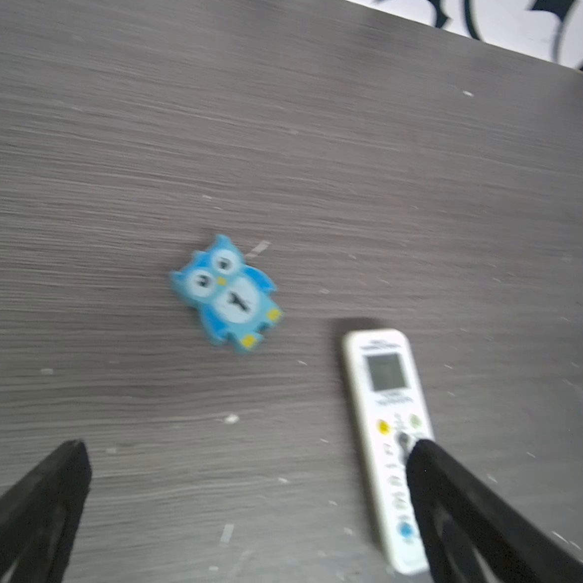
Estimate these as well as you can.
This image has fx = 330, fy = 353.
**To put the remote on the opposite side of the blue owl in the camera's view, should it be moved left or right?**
left

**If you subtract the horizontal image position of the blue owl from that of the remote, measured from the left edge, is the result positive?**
yes

